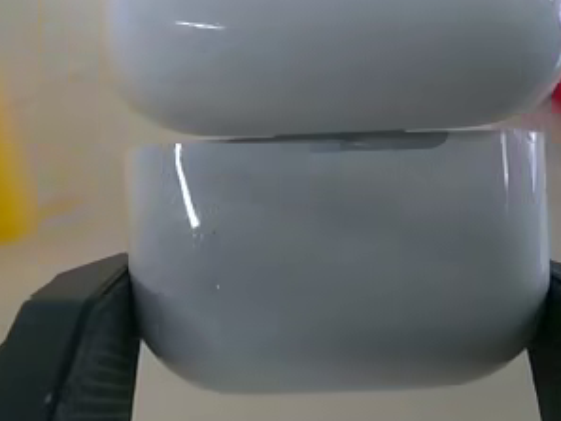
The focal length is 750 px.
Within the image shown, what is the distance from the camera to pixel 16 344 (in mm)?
72

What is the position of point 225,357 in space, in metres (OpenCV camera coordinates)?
(-0.006, 0.017, 0.087)

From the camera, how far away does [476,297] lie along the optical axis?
3.32 inches

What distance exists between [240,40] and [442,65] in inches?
0.87

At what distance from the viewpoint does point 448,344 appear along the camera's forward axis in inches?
3.32

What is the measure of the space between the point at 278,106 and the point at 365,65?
0.011 m

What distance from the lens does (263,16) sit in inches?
3.21

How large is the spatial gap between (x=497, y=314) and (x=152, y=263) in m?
0.041

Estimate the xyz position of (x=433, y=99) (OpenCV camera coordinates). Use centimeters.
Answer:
(1.7, -1.2, 8.4)

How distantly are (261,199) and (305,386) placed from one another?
0.023 m

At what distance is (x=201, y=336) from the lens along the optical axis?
0.087 m

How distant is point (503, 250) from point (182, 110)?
40 millimetres

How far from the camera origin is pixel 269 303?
0.087 metres

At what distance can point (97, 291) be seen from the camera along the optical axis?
8.5cm

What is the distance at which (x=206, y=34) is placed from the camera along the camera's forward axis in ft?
0.267

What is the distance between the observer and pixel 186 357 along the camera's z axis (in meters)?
0.088

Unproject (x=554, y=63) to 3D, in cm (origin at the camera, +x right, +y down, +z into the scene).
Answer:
(3.0, -1.6, 8.3)
